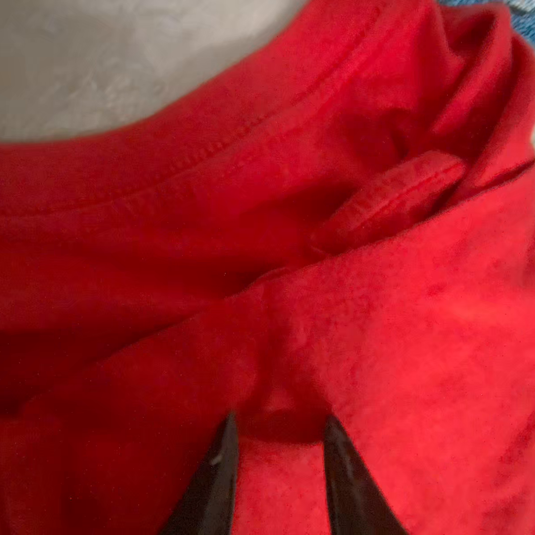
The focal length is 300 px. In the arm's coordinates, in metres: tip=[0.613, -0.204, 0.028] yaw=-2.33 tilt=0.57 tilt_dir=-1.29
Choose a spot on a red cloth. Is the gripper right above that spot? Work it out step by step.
Red cloth: pixel (289, 253)
Going straight down, the gripper lands at: (277, 431)
Offset right in the picture ~ 0.004 m
Offset up in the picture ~ 0.052 m
Picture right, in the arm's axes = (cos(yaw), sin(yaw)) = (cos(-2.33), sin(-2.33)) = (-0.688, -0.725)
Picture up, in the arm's axes = (-sin(yaw), cos(yaw)) = (0.725, -0.688)
Move = offset right * picture right + offset up * picture up = 0.004 * (-0.688, -0.725) + 0.052 * (0.725, -0.688) = (0.035, -0.039) m
Target = tip + move = (0.613, -0.204) + (0.035, -0.039) = (0.648, -0.243) m
Distance to move = sqrt(0.035**2 + (-0.039)**2) = 0.052 m
Lined up (within 0.02 m)? 0.052 >= 0.02, so no
